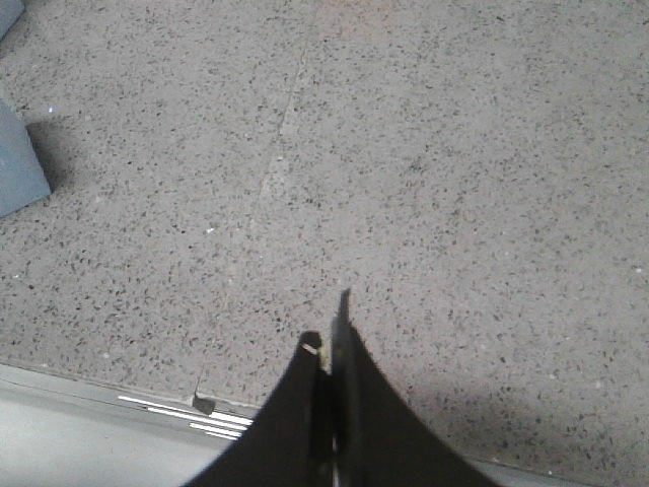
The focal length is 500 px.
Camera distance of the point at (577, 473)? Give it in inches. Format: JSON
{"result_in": 8.3}
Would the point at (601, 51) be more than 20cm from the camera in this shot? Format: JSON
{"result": true}
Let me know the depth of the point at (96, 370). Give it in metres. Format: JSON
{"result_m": 0.240}
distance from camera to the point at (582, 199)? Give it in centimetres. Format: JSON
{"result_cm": 27.0}
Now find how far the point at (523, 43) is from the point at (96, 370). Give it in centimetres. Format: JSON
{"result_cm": 31.5}
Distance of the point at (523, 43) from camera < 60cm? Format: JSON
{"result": true}
